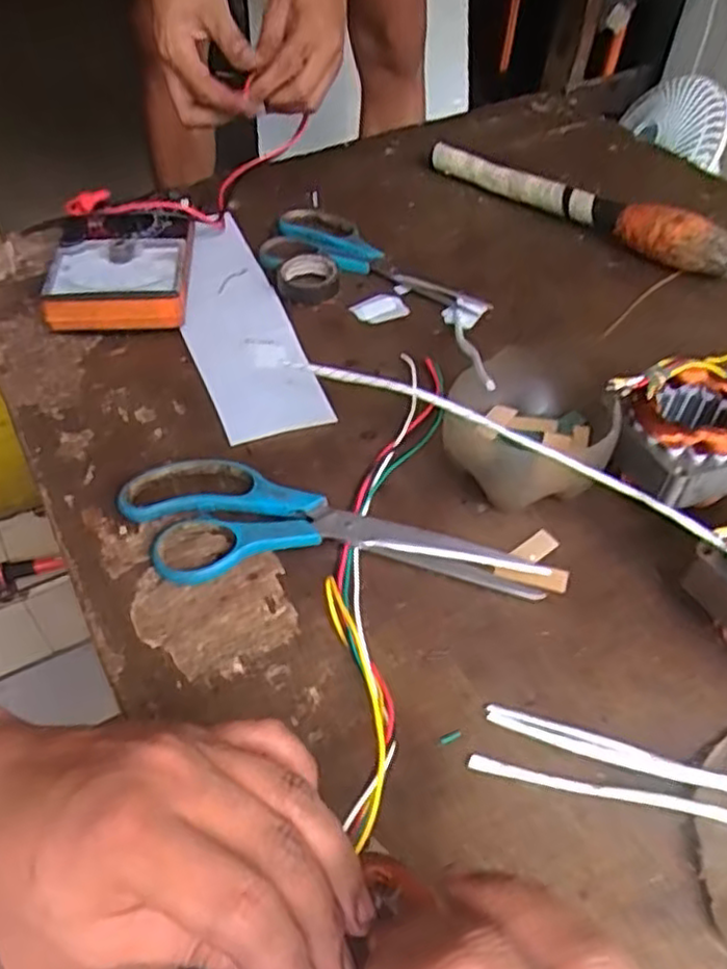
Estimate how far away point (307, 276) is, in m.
0.56
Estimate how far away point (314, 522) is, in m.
0.40
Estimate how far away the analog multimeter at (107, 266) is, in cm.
55.6
